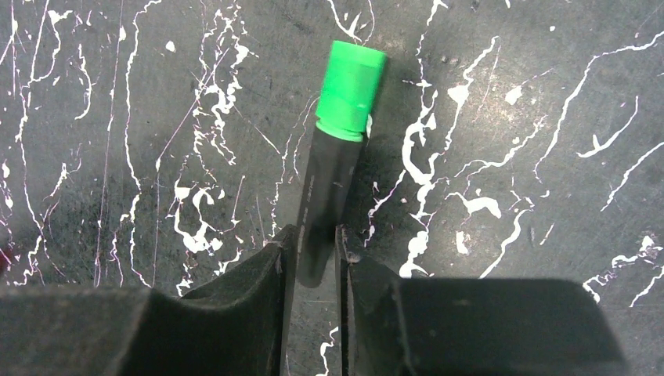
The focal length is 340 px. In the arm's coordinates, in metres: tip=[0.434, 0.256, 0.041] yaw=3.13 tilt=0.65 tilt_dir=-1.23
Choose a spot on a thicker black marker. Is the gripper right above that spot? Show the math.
Thicker black marker: pixel (327, 196)
Going straight down, the gripper lands at: (314, 231)
Offset right in the picture ≈ 0.006 m
Offset up in the picture ≈ 0.017 m
Picture right, in the arm's axes = (cos(yaw), sin(yaw)) = (cos(3.13), sin(3.13)) = (-1.000, 0.012)
Picture up, in the arm's axes = (-sin(yaw), cos(yaw)) = (-0.012, -1.000)
Move = offset right * picture right + offset up * picture up = 0.006 * (-1.000, 0.012) + 0.017 * (-0.012, -1.000) = (-0.006, -0.017) m
Target = tip + move = (0.434, 0.256) + (-0.006, -0.017) = (0.428, 0.239) m
Distance to move = sqrt((-0.006)^2 + (-0.017)^2) = 0.018 m
Lined up (within 0.02 m)? 0.018 < 0.02, so yes
